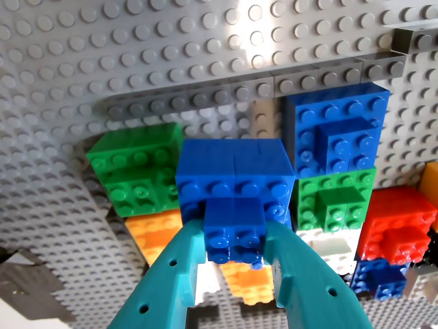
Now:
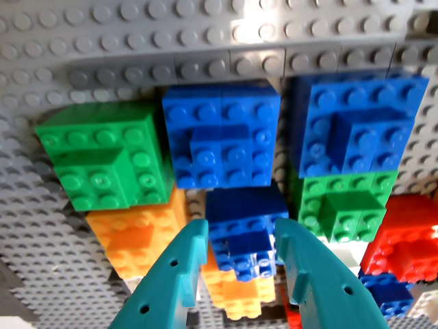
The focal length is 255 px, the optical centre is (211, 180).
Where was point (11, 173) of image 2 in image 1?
[57, 190]
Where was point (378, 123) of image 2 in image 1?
[348, 132]
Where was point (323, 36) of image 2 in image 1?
[304, 61]
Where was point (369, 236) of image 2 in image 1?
[357, 224]
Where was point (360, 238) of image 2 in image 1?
[348, 226]
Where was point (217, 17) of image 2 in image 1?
[217, 54]
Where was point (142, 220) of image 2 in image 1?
[170, 222]
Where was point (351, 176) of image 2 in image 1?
[337, 175]
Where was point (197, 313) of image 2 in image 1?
[217, 306]
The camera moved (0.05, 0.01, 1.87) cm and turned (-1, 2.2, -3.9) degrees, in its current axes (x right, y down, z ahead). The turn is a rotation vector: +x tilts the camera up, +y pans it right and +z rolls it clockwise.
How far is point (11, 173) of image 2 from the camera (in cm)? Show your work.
Same point in image 1: (57, 190)
Lens distortion: small
With the camera's turn undone = (57, 190) rotated by (1, -2.2, 3.9) degrees = (43, 175)
Parallax in x = 43 - 11 = 32 px
Pixels from centre = 43 - 211 = -168 px
Depth = (focal length × move right - pixels from centre × move ahead) / parallax = (255 × 0.05 - (-168) × 1.87) / 32 = (12.75 - (-314.16)) / 32 = 326.91 / 32 = 10.2 cm
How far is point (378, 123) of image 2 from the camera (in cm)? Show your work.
Same point in image 1: (348, 132)
Lens distortion: small
With the camera's turn undone = (348, 132) rotated by (1, -2.2, 3.9) degrees = (339, 137)
Parallax in x = 339 - 378 = -39 px
Pixels from centre = 339 - 211 = 128 px
Depth = (focal length × move right - pixels from centre × move ahead) / parallax = (255 × 0.05 - 128 × 1.87) / (-39) = (12.75 - 239.36) / (-39) = -226.61 / (-39) = 5.8 cm
